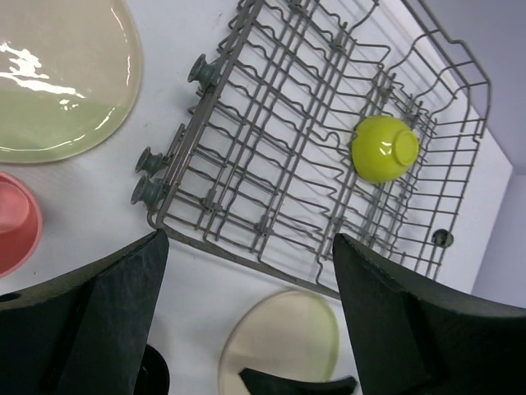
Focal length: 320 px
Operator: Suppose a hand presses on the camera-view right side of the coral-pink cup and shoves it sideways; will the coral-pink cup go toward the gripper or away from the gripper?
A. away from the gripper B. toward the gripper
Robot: A.
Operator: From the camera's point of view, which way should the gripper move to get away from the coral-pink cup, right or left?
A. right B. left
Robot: A.
